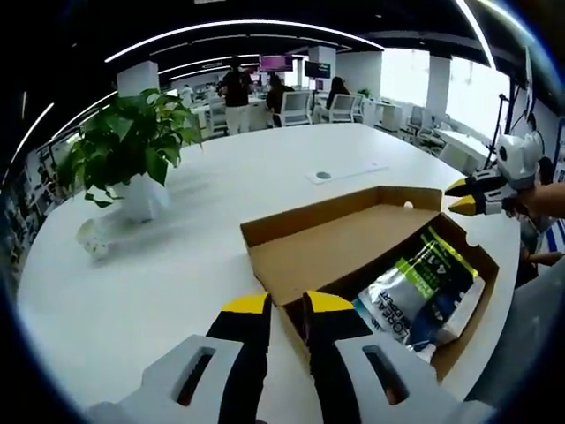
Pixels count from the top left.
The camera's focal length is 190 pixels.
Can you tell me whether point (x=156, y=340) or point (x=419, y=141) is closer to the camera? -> Point (x=156, y=340) is closer.
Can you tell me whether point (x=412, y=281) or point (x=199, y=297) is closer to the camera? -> Point (x=412, y=281) is closer.
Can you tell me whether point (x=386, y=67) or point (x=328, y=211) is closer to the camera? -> Point (x=328, y=211) is closer.
